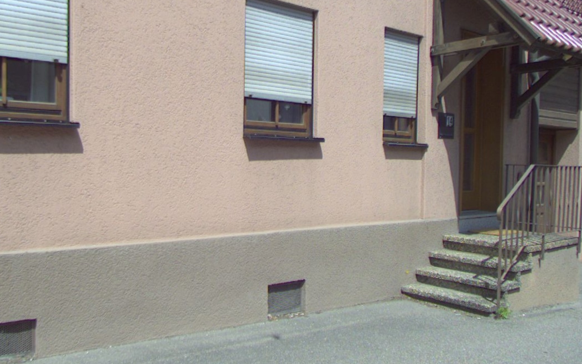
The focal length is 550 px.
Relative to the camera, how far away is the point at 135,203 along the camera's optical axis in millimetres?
4127

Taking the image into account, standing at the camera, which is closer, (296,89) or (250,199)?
(250,199)

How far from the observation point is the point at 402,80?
6.52m

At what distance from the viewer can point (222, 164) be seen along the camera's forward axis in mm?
4690

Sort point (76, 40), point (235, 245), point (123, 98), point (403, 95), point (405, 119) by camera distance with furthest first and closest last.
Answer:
point (405, 119) > point (403, 95) > point (235, 245) > point (123, 98) > point (76, 40)

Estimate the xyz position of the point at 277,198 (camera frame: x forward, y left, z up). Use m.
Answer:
(5.14, 0.13, -0.14)

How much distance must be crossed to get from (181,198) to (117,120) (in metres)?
0.83

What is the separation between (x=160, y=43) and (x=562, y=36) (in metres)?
4.19

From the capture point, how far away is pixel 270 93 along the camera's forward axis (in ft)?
16.6

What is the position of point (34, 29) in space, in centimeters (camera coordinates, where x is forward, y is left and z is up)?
(357, 177, 103)

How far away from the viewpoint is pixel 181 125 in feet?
14.4

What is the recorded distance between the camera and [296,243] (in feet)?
17.3

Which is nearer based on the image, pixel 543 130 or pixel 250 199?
pixel 250 199

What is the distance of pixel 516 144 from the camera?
8.09 m

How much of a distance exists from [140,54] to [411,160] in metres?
3.56

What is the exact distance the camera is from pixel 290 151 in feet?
17.3

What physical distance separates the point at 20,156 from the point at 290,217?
8.45 feet

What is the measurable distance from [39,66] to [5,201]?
106cm

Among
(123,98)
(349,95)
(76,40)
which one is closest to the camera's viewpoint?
(76,40)

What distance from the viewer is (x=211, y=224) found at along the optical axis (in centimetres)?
462

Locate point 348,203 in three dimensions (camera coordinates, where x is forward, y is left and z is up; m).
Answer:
(5.79, -0.56, -0.21)

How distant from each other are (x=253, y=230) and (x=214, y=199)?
508mm

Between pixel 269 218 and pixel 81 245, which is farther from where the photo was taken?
pixel 269 218
